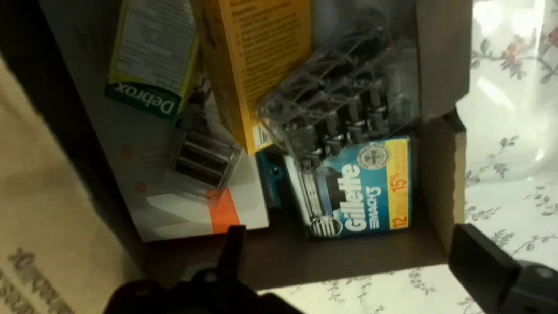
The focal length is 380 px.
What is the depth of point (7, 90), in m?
0.088
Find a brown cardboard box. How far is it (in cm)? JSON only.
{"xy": [39, 263], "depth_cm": 10.4}
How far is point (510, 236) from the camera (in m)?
0.361
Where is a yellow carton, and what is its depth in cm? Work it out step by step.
Location: (151, 78)
Endpoints: (114, 48), (195, 63)
Apparent span = √((195 − 114)² + (63 − 48)²) = 82 px
True span ≈ 4.7 cm
Distance from the camera = focal length × true span / apparent span = 380 × 4.7 / 82 = 21.8 cm
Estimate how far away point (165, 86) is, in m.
0.231
